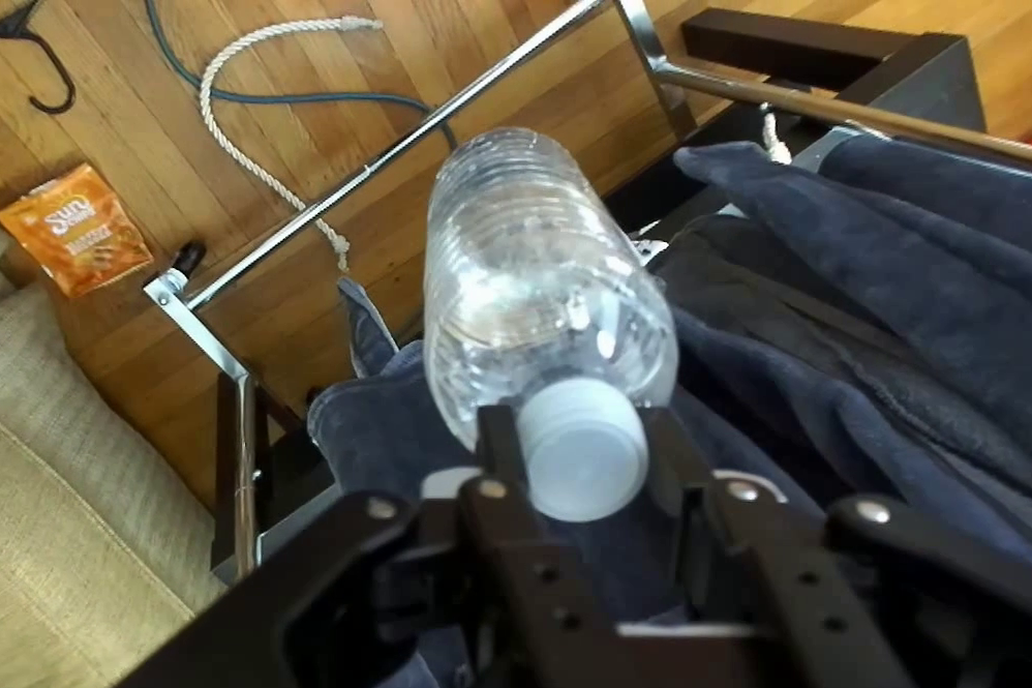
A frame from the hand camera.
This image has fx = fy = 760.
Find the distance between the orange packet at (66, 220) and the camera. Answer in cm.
Maybe 100.7 centimetres.

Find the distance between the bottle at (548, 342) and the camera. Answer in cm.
Maybe 18.0 centimetres.

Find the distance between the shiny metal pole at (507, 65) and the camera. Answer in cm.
Maybe 96.4 centimetres.

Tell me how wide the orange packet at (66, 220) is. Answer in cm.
Maybe 13.7 centimetres.

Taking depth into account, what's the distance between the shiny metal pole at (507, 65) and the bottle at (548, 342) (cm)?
87.6 centimetres

